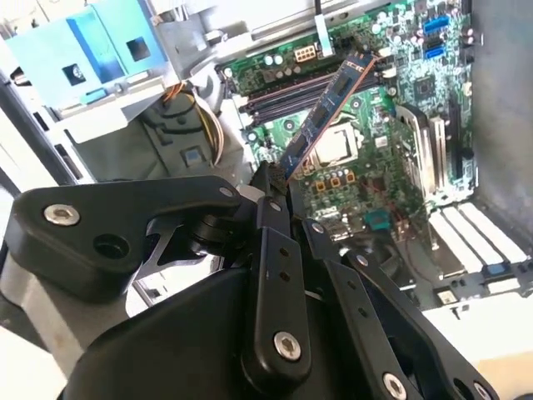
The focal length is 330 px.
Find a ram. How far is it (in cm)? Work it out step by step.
Pixel: (329, 112)
Opposite edges: (283, 168), (365, 53)
Apparent size = √((365 - 283)² + (168 - 53)²) = 141 px
Real size ≈ 6.1 cm
Depth = focal length · real size / apparent size = 330 · 6.1 / 141 = 14.3 cm
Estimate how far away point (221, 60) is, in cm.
34.0
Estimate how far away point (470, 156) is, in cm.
37.7
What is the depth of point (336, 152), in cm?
37.7
